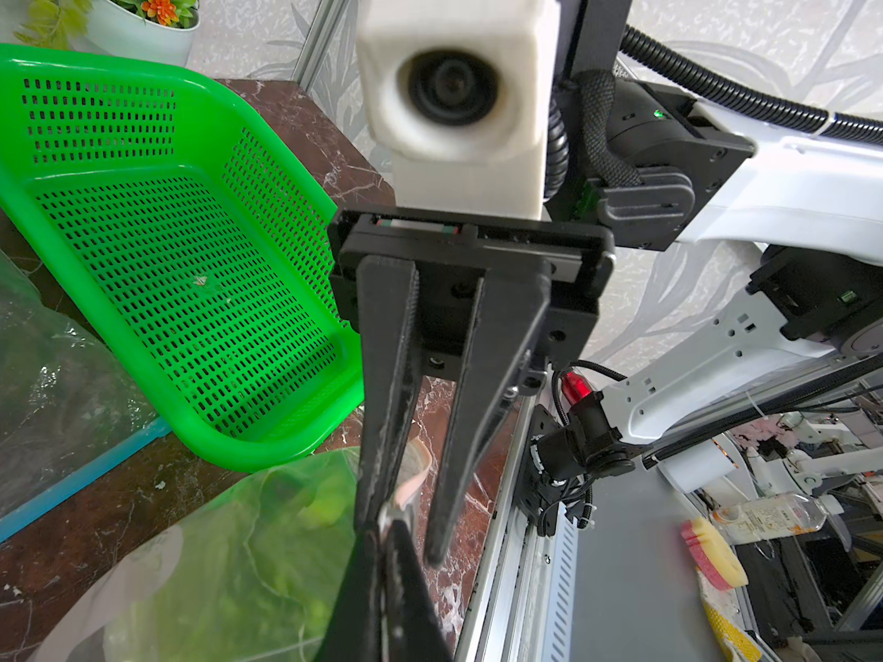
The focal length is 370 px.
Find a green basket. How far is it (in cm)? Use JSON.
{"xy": [165, 203], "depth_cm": 41.2}
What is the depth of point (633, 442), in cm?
44.1
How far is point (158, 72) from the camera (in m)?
0.38
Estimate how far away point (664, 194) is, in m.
0.17
